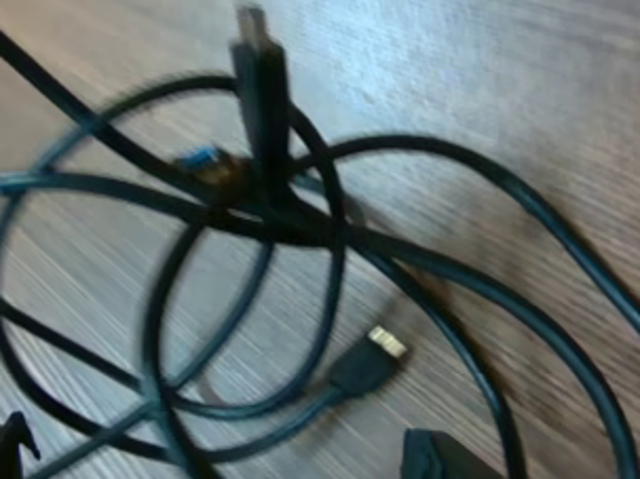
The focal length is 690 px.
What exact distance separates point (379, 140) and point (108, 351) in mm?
162

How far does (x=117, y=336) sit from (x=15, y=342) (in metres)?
0.079

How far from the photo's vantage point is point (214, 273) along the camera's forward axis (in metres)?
0.284

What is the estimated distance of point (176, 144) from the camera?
0.303 metres

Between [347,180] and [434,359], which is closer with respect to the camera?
[434,359]

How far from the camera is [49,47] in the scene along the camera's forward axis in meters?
0.361

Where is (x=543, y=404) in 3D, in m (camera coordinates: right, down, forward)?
(0.065, 0.048, 0.215)

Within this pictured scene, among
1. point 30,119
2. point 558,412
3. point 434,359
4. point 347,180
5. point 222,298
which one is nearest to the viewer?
point 558,412

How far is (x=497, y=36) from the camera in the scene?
9.15 inches

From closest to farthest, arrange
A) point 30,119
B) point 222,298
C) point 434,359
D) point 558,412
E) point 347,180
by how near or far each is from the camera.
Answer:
point 558,412
point 434,359
point 347,180
point 222,298
point 30,119

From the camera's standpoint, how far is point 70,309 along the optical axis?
12.98 inches

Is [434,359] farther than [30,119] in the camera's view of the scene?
No

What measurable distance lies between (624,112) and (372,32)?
3.59 inches

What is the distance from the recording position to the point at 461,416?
0.745 feet

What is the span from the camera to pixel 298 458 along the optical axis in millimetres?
256

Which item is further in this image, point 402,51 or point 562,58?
point 402,51

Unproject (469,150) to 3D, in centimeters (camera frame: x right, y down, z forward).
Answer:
(4.8, -2.9, 23.1)

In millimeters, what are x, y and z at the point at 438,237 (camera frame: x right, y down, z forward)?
(38, -1, 237)

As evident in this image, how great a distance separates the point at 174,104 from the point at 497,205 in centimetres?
15.4

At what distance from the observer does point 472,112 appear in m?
0.235

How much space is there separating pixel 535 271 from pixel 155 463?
17.6 centimetres

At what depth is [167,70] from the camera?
310mm
